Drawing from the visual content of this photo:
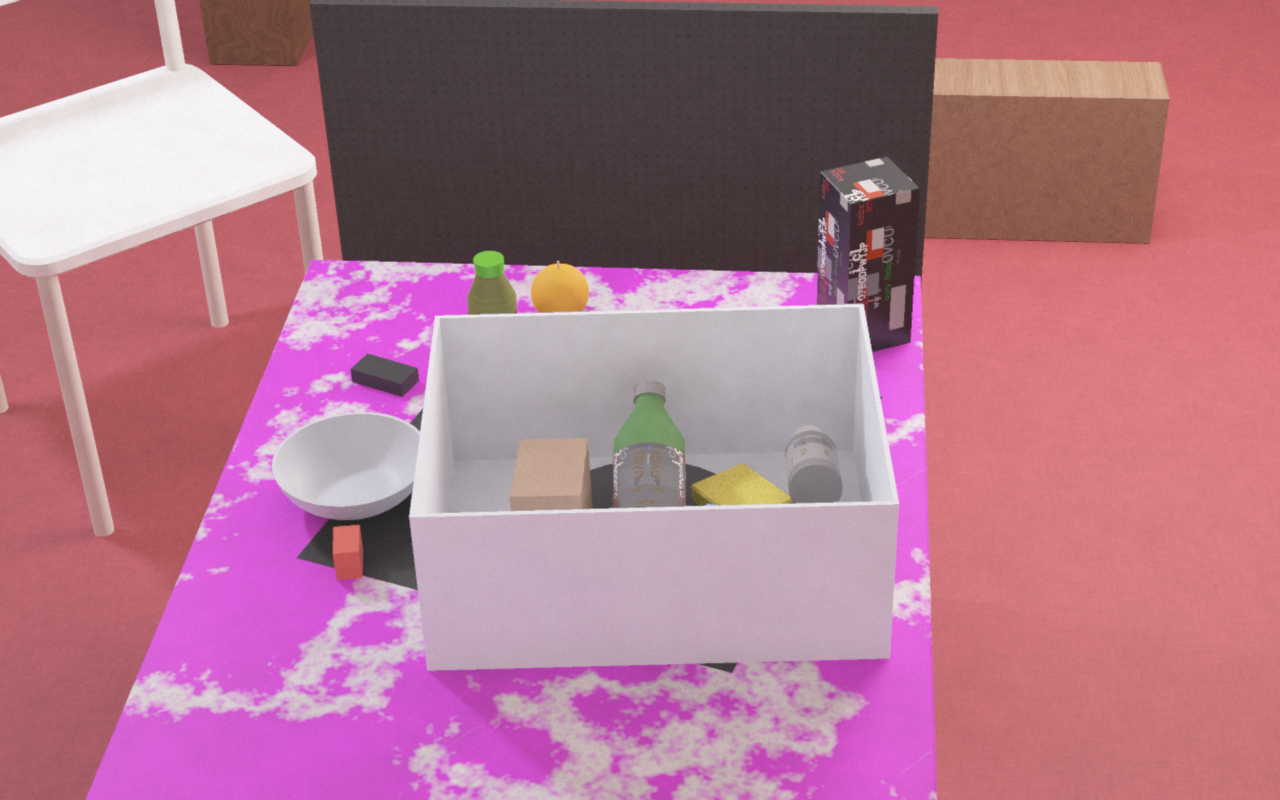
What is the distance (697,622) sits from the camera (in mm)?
1765

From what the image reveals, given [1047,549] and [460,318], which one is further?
[1047,549]

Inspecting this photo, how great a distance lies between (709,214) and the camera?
246.1cm

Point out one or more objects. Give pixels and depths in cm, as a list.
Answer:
- block (384, 375): 213.2 cm
- box (870, 246): 209.3 cm

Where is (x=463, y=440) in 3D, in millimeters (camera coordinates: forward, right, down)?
(2019, -172, 39)

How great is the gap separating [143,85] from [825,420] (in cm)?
147.8

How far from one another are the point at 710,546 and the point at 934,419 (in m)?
1.450

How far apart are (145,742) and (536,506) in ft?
1.260

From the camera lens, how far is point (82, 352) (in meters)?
3.319

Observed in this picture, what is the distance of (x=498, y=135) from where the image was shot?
7.956 ft

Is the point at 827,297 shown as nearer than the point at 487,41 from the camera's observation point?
Yes

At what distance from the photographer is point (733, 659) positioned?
5.872 feet

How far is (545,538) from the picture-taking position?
1.709 metres

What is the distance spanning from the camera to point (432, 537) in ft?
5.602

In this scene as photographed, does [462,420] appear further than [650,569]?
Yes

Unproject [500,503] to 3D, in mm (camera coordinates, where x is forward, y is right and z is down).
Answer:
(1976, -133, 99)

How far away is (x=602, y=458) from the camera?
6.658 feet

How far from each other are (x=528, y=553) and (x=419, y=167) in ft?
2.824
